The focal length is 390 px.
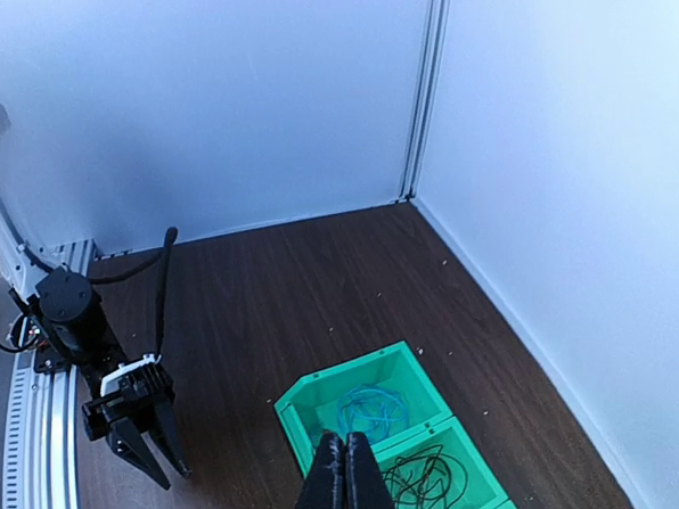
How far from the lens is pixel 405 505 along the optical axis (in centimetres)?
39.7

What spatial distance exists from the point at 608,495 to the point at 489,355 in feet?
0.987

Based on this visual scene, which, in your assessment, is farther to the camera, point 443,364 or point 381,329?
point 381,329

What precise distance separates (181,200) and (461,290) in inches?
22.06

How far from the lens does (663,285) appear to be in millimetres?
360

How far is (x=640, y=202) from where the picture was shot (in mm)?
377

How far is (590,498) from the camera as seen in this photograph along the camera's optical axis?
0.386 m

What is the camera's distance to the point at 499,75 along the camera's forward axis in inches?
21.99

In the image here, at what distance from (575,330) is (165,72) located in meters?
0.773

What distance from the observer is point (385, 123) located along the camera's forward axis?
77.6cm

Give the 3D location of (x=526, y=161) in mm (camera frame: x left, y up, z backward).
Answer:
(-298, 147, -553)

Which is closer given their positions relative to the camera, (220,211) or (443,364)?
(443,364)

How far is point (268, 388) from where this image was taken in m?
0.510

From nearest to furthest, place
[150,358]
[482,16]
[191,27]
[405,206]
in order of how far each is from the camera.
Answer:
1. [150,358]
2. [191,27]
3. [482,16]
4. [405,206]

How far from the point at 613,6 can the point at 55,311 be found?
2.300 ft

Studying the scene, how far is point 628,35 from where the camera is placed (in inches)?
12.76

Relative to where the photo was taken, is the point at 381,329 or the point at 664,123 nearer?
the point at 664,123

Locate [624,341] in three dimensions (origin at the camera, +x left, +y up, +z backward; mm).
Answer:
(-393, -122, -424)

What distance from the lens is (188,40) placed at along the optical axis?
1.716ft

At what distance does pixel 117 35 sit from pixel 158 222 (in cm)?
38.1

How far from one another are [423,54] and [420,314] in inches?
19.90

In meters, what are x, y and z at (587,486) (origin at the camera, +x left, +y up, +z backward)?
(-0.348, -0.330, -0.399)

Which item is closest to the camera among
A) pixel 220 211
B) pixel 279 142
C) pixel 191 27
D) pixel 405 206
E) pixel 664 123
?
pixel 664 123
